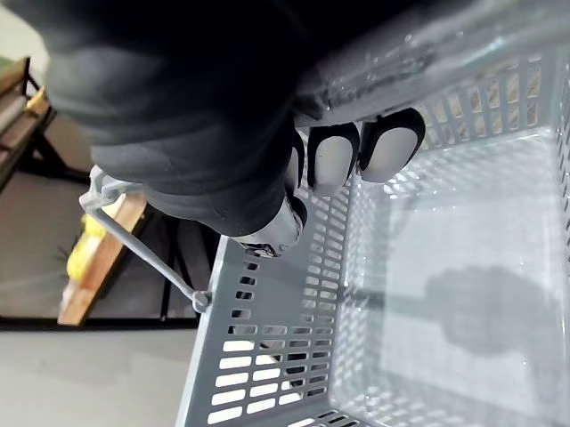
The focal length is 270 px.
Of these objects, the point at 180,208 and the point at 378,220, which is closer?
the point at 180,208

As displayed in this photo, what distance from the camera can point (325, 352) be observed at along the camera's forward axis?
0.294 m

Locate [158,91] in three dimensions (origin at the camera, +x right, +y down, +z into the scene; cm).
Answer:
(-2.1, -2.2, 4.6)

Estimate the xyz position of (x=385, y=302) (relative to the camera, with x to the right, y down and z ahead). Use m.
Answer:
(0.114, 0.087, 0.288)

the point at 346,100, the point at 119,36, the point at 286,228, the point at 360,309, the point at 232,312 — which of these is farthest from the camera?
the point at 360,309

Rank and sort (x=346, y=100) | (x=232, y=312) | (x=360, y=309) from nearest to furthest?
(x=346, y=100) → (x=232, y=312) → (x=360, y=309)

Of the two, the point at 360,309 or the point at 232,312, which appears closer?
the point at 232,312

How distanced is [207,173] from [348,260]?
28.5 centimetres

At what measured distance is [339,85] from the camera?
0.062 m

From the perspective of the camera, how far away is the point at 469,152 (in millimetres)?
273

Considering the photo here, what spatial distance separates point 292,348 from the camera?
0.252 meters

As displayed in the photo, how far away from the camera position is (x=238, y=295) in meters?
0.213

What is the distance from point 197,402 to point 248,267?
99 mm

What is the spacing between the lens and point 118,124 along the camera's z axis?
50 millimetres

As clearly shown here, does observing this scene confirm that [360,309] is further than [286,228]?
Yes

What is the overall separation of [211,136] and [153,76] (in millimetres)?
14

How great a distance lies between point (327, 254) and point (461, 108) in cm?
18.8

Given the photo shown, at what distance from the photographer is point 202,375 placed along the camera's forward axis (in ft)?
0.612

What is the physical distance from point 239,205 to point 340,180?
5.2 cm

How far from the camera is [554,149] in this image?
23.2cm

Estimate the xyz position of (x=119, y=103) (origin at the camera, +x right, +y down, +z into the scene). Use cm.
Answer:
(-2.8, -2.1, 4.7)

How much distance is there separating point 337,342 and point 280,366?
0.304 ft

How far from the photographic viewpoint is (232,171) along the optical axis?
6.4cm
